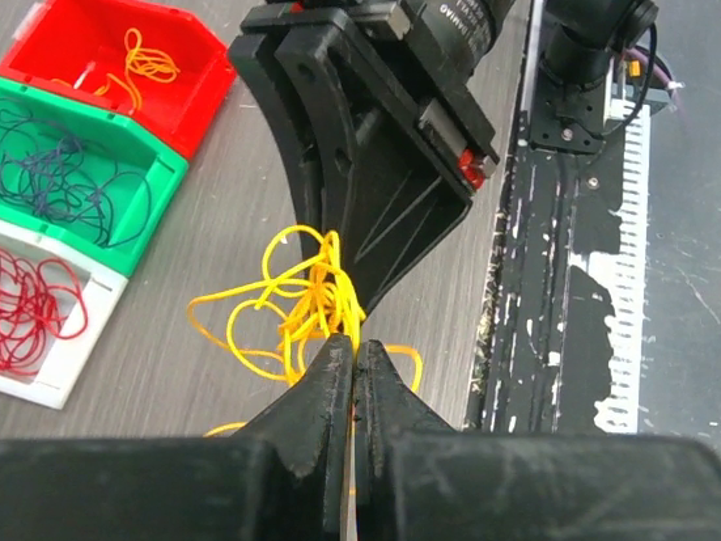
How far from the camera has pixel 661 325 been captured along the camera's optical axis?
1.624ft

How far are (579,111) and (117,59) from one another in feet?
1.580

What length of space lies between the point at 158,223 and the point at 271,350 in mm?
168

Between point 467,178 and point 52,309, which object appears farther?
point 52,309

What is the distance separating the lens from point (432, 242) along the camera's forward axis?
240 millimetres

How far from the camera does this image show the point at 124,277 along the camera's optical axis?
19.20 inches

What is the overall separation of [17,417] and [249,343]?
0.676 feet

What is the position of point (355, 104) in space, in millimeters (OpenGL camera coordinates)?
(-2, 58, -197)

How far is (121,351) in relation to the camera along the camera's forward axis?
497mm

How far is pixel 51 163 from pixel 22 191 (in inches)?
1.55

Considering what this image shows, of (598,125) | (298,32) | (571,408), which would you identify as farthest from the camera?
(598,125)

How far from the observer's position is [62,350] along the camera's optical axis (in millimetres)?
453

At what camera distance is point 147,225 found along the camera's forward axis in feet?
1.640

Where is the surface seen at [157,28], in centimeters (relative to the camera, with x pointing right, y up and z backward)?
(-19.6, 23.4, -54.5)

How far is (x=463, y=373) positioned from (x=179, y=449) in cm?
46.9

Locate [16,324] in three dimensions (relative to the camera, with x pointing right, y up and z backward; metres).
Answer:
(-0.303, -0.047, -0.493)

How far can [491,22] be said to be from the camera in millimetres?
220

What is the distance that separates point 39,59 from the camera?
538mm

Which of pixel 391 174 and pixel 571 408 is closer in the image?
pixel 391 174

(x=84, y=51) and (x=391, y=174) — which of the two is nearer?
(x=391, y=174)

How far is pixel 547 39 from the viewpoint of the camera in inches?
22.59

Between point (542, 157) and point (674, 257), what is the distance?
0.500 ft

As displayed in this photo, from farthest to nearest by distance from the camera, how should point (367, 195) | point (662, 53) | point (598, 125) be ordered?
point (662, 53), point (598, 125), point (367, 195)
